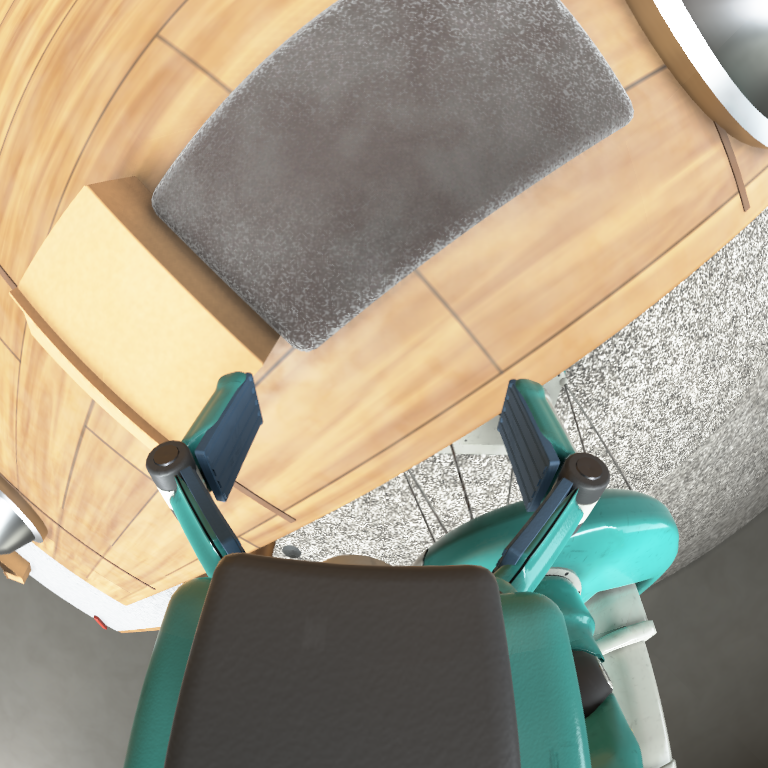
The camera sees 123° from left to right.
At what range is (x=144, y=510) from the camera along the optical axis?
43.1cm

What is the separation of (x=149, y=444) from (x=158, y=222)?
0.585ft

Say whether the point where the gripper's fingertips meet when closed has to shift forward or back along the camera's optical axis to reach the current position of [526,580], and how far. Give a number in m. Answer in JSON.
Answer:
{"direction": "back", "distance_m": 0.067}

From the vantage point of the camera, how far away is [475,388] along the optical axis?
0.294 metres

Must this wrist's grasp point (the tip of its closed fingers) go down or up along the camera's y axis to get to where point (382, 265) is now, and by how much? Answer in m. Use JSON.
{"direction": "up", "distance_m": 0.078}

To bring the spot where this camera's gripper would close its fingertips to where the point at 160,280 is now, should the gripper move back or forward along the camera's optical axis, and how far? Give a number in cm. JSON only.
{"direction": "forward", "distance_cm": 4.7}

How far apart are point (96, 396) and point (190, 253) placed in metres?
0.143

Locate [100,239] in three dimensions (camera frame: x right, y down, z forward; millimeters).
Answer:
(-178, -91, 161)

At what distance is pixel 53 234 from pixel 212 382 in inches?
6.17

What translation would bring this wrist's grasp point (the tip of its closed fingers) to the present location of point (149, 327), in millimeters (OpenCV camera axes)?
(-145, -42, 53)

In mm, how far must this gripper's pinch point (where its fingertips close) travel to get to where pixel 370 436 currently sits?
195

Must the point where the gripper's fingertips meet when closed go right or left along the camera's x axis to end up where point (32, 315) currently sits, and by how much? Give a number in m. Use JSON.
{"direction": "left", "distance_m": 0.232}

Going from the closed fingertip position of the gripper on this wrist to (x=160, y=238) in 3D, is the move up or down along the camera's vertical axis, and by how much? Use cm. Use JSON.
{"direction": "up", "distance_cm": 10.2}

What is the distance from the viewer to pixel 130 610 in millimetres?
1094

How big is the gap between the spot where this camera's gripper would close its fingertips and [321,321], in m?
0.113

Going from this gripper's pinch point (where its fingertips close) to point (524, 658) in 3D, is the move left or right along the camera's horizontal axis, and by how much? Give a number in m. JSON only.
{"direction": "right", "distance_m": 0.023}

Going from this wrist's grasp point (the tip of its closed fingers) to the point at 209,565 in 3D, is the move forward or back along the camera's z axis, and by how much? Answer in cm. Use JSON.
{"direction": "back", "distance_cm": 6.5}

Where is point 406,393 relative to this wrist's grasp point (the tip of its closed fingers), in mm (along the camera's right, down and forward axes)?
(20, 2, 162)

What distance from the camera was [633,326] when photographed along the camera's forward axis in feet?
3.503

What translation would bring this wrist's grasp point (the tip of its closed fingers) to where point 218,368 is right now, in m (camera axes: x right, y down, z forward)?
(-0.104, -0.016, 0.075)
